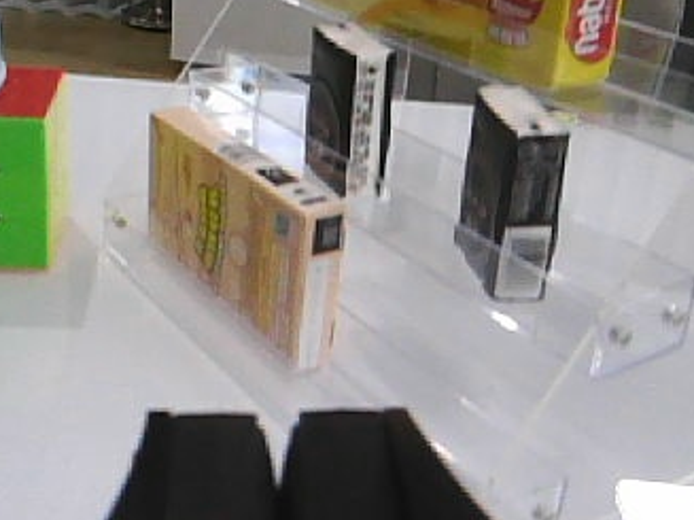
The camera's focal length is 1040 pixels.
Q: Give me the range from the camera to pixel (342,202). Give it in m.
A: Approximately 0.480 meters
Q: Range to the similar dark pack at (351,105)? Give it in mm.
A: Approximately 493 millimeters
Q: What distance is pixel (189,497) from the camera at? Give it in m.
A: Approximately 0.096 meters
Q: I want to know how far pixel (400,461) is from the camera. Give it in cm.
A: Approximately 10.4 centimeters
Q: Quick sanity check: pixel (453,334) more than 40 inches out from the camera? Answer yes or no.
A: No
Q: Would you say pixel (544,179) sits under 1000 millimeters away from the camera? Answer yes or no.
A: Yes
